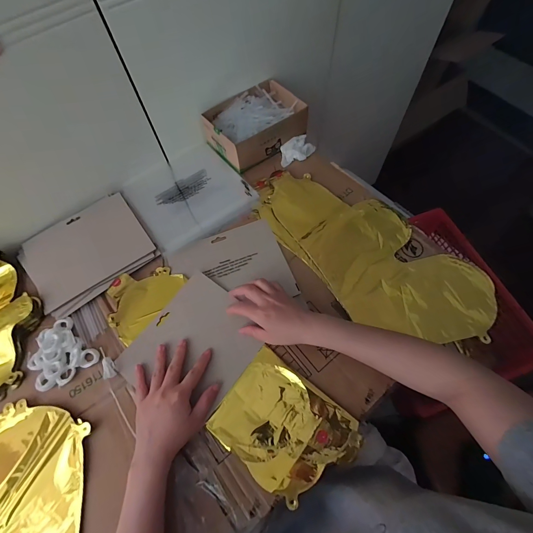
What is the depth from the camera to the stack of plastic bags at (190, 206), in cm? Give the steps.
Edges: (145, 228), (240, 175)
Actual span parallel to the image plane ≈ 21.8 cm
Span in pixels = √((240 − 145)² + (228 − 175)²) = 109 px
Focal length ≈ 290 px
Depth = focal length × actual span / span in pixels = 290 × 21.8 / 109 = 58.0 cm
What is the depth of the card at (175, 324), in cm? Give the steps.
Edges: (221, 286), (129, 385)
Actual span parallel to the image plane ≈ 20.8 cm
Span in pixels = √((221 − 129)² + (385 − 286)²) = 135 px
Depth = focal length × actual span / span in pixels = 290 × 20.8 / 135 = 44.7 cm
